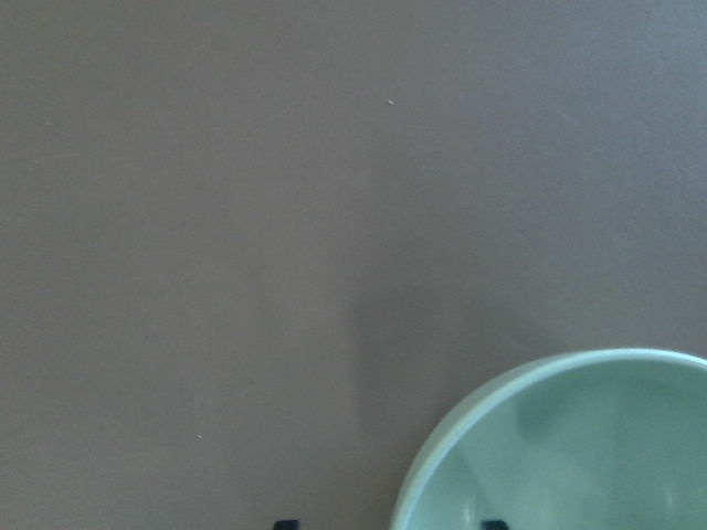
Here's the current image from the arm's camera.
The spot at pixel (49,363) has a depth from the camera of 7.3 inches.
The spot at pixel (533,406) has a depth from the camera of 7.2 inches.
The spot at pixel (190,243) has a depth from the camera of 7.4 inches.
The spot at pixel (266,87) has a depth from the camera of 7.4 inches.
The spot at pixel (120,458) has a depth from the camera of 7.3 inches.
